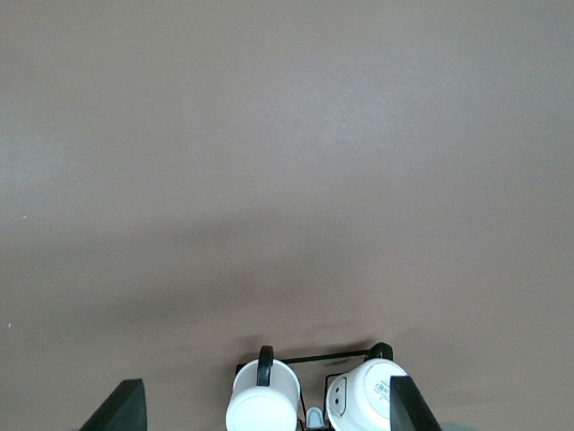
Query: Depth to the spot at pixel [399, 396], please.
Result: 13.0 cm
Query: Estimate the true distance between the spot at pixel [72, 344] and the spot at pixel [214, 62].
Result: 47.5 cm
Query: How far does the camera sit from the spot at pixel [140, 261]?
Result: 61.7 cm
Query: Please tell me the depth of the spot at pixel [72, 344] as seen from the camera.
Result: 63.8 cm
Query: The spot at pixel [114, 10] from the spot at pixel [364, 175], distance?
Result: 40.5 cm
